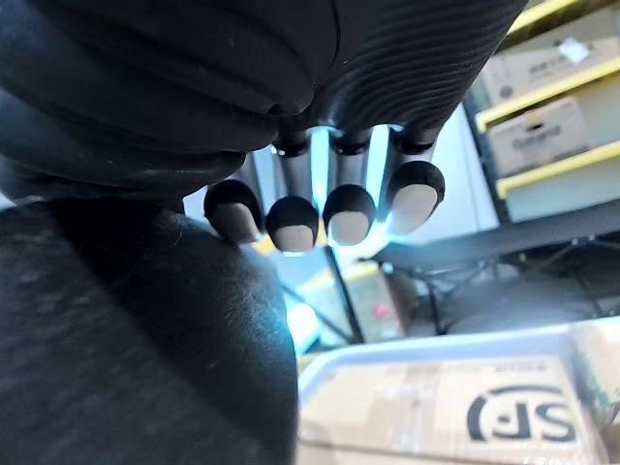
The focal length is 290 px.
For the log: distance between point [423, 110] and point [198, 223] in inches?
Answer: 3.0 inches or so.
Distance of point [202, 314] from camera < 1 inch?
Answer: no
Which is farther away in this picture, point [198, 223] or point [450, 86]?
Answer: Point [198, 223] is deeper.
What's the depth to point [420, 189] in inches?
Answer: It's 3.9 inches away.
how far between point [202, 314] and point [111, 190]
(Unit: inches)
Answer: That's roughly 1.5 inches.
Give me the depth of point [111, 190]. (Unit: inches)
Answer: Approximately 2.7 inches.
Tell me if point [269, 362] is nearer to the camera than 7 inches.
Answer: yes
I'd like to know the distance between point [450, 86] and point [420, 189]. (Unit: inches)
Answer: They're about 1.4 inches apart.
